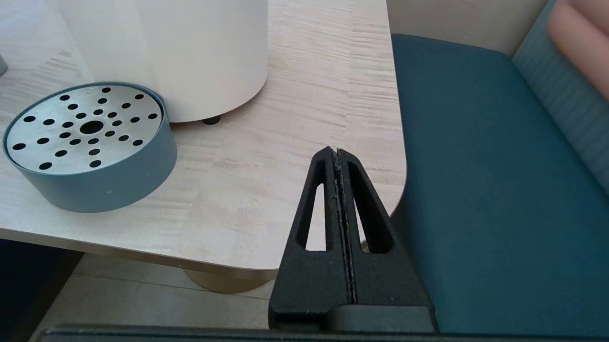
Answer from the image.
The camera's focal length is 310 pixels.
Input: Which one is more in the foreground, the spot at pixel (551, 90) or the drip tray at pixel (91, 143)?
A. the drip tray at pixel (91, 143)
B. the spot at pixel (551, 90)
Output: A
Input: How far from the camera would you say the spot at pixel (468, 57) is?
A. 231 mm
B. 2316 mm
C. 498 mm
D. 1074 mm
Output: D
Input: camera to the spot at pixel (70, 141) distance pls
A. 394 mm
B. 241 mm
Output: B
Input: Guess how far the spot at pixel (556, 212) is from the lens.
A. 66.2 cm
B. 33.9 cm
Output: A
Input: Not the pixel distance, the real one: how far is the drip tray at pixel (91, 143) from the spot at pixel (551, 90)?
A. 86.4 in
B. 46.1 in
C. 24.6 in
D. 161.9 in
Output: B
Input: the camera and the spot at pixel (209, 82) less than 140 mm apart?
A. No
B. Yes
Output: A
